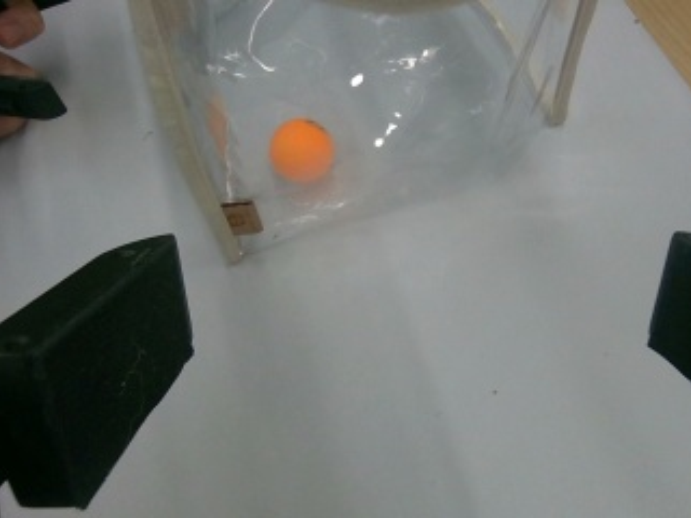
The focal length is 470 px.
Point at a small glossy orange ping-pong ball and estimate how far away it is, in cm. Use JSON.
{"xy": [301, 147], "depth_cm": 30.6}
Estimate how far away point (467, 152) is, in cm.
31.7
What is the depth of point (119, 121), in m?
0.341
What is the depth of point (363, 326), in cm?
28.3
